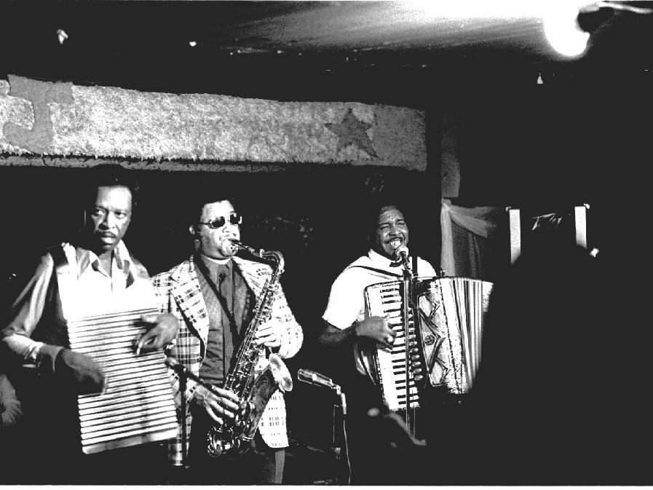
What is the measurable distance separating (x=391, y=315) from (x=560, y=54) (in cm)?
187

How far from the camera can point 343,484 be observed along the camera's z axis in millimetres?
3986

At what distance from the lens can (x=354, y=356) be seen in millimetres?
4210

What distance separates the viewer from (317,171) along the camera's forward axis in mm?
4649

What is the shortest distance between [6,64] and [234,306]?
1757 millimetres

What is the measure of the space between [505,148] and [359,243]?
1.41 meters

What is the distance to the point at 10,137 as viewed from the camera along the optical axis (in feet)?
12.4

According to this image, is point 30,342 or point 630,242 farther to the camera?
point 630,242

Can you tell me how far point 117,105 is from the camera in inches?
159

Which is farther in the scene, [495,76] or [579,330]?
[495,76]

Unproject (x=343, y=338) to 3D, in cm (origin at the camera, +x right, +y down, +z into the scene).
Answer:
(10, 55, 417)

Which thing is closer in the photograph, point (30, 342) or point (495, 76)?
point (30, 342)

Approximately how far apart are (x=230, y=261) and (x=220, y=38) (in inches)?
47.9

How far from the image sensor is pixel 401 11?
3.58 m

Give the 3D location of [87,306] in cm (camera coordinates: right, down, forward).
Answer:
(-118, 30, 352)

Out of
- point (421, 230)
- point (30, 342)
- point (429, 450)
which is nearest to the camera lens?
point (30, 342)

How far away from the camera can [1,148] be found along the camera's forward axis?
3.79 metres

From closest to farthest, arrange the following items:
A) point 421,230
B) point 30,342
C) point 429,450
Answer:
point 30,342 → point 429,450 → point 421,230

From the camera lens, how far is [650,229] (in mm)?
4639

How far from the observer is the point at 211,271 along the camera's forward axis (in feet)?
13.1

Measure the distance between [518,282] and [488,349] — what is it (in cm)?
51

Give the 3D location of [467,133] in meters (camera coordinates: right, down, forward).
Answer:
(1.01, -0.80, 5.12)

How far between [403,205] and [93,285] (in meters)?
2.21
